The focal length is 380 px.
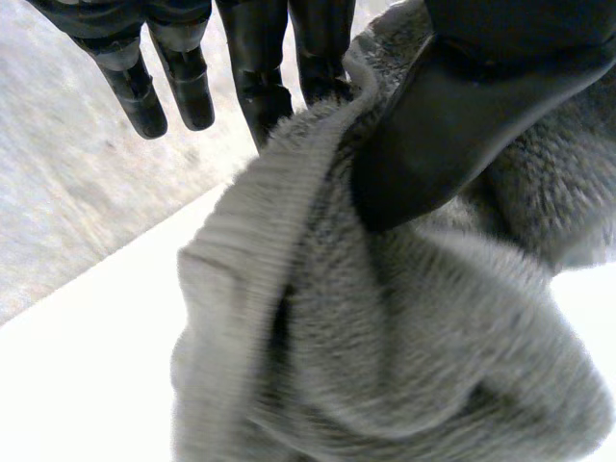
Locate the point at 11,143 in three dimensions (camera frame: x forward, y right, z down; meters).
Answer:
(0.509, -0.405, -0.123)

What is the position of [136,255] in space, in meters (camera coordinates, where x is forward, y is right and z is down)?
(0.551, -0.253, 0.031)

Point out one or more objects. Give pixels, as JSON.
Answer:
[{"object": "towel", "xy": [404, 346]}]

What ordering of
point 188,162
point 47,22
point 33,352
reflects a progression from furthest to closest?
point 188,162, point 47,22, point 33,352

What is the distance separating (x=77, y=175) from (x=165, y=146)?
5.71 inches

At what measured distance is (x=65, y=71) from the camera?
543 millimetres

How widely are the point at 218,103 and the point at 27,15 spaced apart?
0.295 metres

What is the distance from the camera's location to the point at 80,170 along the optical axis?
0.566 meters

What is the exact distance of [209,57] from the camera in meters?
0.686

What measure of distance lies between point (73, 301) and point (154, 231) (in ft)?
0.563

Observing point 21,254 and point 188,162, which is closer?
point 21,254

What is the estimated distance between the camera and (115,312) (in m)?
0.410

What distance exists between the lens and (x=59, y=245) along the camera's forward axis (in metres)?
0.556

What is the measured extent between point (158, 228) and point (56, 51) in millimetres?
290

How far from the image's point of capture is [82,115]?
561 mm

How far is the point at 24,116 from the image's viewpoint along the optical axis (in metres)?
0.516

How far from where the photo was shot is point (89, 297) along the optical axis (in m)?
0.481

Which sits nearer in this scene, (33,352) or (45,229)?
(33,352)
